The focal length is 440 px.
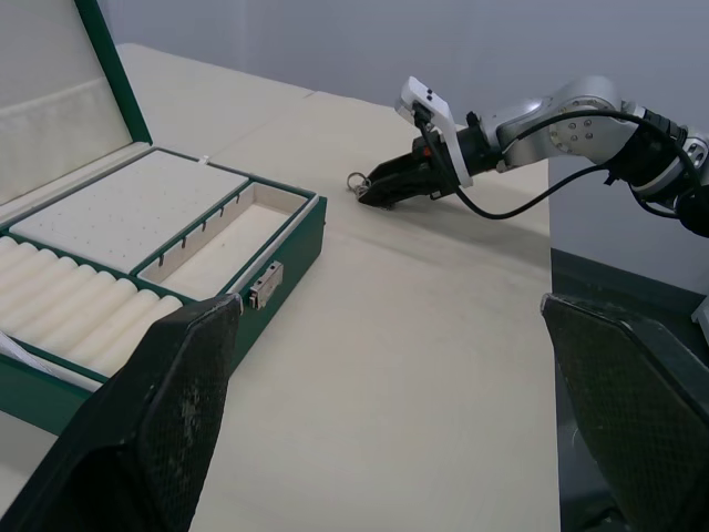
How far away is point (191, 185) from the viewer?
1.112 ft

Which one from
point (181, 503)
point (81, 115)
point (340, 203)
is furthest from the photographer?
point (340, 203)

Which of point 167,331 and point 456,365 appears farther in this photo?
point 456,365

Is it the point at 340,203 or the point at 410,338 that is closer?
the point at 410,338

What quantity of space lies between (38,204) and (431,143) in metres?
0.305

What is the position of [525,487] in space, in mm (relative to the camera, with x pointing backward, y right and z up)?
(-243, 97, -126)

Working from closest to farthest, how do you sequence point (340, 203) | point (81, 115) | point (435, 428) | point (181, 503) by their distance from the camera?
point (181, 503) → point (435, 428) → point (81, 115) → point (340, 203)

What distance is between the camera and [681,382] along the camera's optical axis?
0.061 metres

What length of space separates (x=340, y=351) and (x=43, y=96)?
289 millimetres

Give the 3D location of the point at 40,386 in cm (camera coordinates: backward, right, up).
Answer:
(-20.0, -14.5, -5.6)

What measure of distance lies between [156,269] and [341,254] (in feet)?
0.540

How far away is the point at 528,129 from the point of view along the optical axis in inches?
14.23

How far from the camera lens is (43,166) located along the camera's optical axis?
32.3 centimetres

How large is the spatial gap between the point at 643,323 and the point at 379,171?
0.371 m

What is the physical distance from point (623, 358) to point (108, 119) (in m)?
0.411

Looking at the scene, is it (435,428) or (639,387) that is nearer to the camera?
(639,387)

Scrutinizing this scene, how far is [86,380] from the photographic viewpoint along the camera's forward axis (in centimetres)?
19.5

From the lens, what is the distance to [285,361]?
290 millimetres

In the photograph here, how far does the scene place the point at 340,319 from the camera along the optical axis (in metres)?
0.328

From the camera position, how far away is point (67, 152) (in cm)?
33.7

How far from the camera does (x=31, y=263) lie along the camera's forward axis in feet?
0.836

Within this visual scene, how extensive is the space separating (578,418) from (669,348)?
2.5cm

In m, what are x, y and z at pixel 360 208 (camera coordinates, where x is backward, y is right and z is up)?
(-0.449, 0.007, 0.057)
